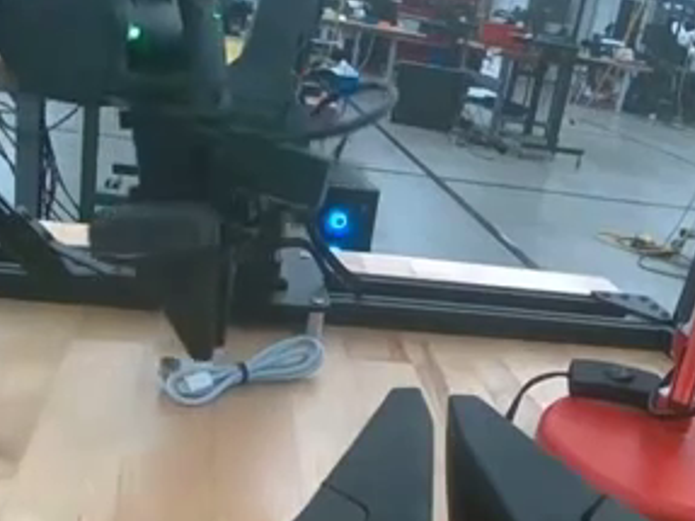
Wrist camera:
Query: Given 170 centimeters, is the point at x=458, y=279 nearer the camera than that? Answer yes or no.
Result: yes
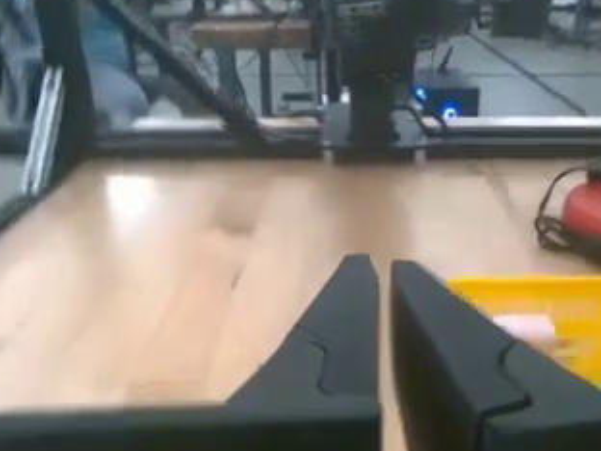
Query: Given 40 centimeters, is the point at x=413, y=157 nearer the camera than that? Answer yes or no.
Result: no
